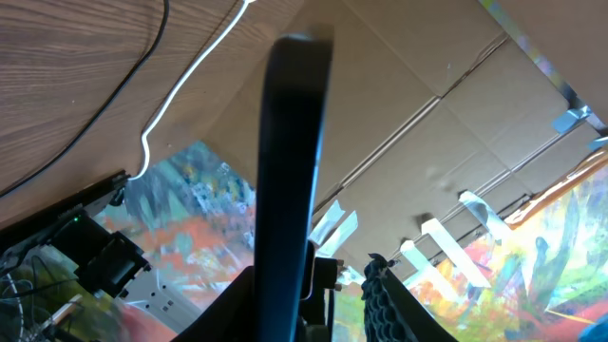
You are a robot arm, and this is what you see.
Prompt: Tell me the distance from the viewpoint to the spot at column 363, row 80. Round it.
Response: Depth: 87 centimetres.

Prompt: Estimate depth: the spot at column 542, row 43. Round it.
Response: Somewhere near 74 centimetres.

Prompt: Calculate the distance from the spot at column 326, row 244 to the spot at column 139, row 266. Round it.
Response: It comes to 71 centimetres.

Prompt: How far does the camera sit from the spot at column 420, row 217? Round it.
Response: I'd say 100 centimetres.

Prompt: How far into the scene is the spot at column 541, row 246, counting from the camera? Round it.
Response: About 96 centimetres from the camera.

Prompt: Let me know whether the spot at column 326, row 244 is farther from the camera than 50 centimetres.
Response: yes

